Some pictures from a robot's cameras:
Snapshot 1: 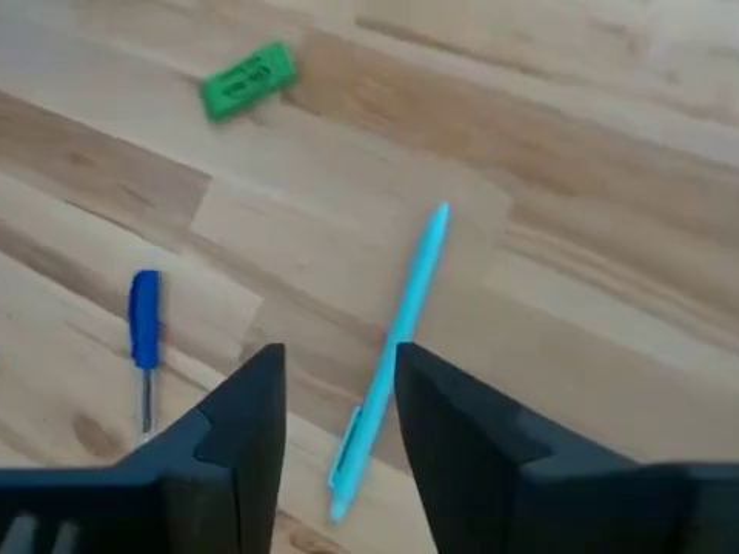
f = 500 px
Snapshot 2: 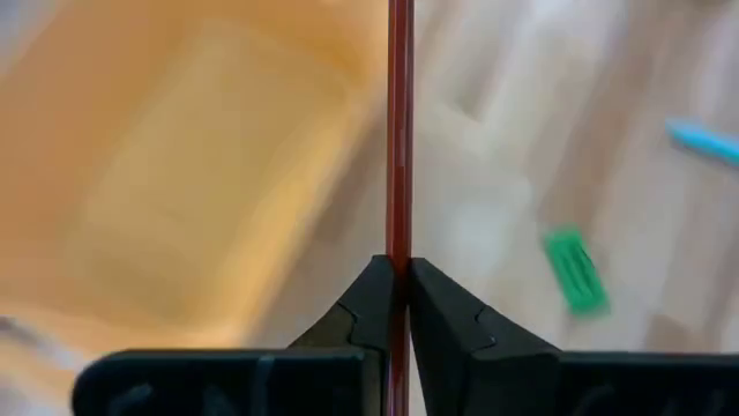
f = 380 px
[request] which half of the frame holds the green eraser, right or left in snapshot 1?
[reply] Left.
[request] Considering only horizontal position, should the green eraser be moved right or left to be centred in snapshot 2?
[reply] Left.
